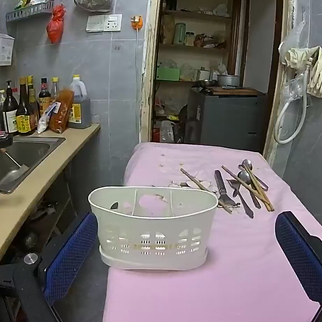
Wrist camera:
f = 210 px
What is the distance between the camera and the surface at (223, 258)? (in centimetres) I'd estimate 35.0 centimetres.
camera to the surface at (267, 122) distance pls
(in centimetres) It's roughly 110.1 centimetres from the lens.
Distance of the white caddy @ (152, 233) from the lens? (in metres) Depth: 0.284 metres.
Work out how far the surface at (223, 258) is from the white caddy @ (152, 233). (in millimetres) They're about 160 millimetres apart.
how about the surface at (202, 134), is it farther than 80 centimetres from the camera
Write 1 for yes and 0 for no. 1
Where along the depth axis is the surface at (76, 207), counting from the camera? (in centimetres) It's about 126.8 centimetres away.
